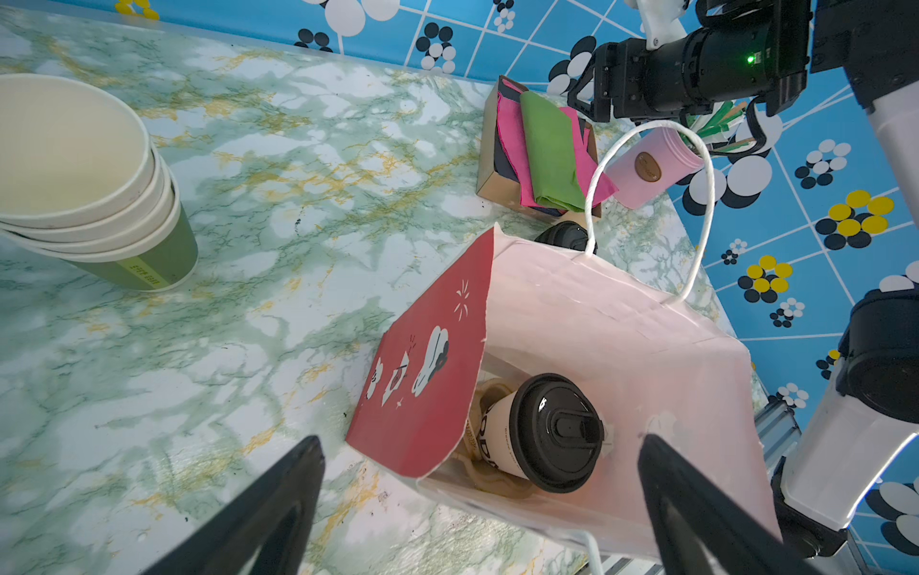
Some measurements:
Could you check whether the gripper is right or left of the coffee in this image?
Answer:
Left.
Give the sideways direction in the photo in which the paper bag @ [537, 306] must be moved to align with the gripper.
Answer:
Left.
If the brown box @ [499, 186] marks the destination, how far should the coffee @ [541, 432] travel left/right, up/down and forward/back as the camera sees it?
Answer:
Left 2.0 centimeters, up 23.8 centimeters, forward 22.0 centimeters.
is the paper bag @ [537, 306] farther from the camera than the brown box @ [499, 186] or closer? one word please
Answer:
Closer.
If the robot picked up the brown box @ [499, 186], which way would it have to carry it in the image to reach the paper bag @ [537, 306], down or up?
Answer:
Down.
